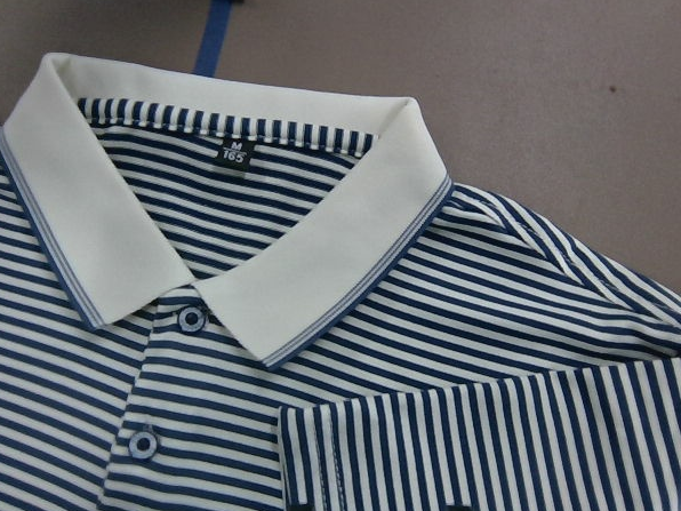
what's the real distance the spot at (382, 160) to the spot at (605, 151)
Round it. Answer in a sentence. The spot at (605, 151) lies at a distance from the spot at (382, 160) of about 10 centimeters.
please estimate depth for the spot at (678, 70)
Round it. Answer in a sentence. From the viewpoint of this photo, the spot at (678, 70) is 25 centimeters away.
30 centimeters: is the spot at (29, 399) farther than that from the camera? no
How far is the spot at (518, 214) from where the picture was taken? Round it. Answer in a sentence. The spot at (518, 214) has a depth from the camera of 23 centimeters.
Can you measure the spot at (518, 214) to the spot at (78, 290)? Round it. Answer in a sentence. A straight line from the spot at (518, 214) to the spot at (78, 290) would be 18 centimeters long.
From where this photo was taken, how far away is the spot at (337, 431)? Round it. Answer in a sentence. The camera sees the spot at (337, 431) at a depth of 21 centimeters.
